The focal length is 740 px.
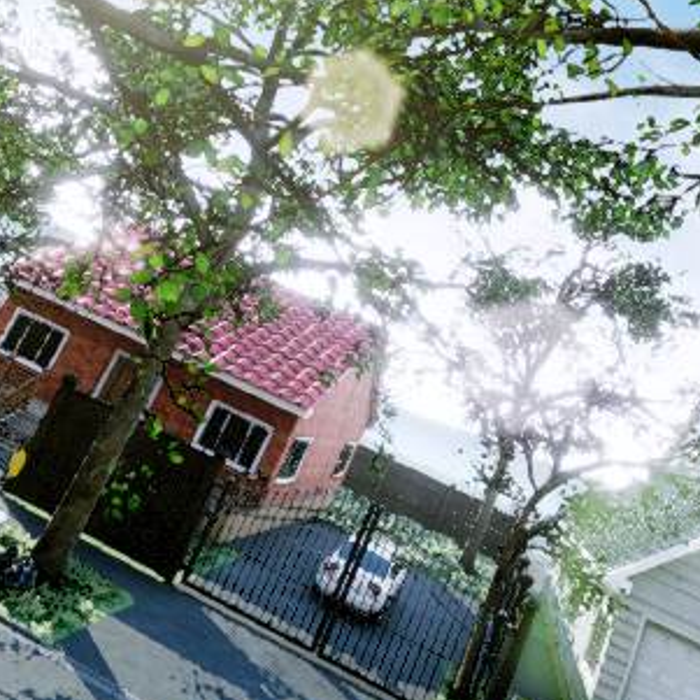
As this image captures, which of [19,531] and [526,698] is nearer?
[19,531]

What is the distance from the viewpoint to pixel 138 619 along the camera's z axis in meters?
14.0

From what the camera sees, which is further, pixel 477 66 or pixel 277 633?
pixel 277 633

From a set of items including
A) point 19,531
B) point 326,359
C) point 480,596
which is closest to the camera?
point 19,531

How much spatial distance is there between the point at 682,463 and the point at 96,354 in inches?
844

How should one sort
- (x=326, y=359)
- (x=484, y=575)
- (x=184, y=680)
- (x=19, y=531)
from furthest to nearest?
(x=484, y=575), (x=326, y=359), (x=19, y=531), (x=184, y=680)

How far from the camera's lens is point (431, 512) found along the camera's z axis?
3780cm

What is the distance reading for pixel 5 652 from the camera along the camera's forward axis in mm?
11433

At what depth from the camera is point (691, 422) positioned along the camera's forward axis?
2917 centimetres

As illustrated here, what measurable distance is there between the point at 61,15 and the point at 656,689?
16.9 meters

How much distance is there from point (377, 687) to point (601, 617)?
19.9 feet

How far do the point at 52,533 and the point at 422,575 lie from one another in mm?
15757

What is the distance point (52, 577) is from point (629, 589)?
1079cm

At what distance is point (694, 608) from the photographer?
1572cm

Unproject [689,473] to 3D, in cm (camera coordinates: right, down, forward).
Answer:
(1246, 429, 2713)

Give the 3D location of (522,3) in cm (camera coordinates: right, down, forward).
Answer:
(186, -375, 735)

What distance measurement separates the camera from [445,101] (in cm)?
758

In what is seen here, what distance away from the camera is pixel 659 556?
51.5 feet

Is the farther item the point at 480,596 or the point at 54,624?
the point at 480,596

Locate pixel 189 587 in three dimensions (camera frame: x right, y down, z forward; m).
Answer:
(-3.00, 4.41, 16.12)

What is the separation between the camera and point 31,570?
13.2 meters

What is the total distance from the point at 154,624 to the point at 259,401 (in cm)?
866

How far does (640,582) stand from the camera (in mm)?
15988
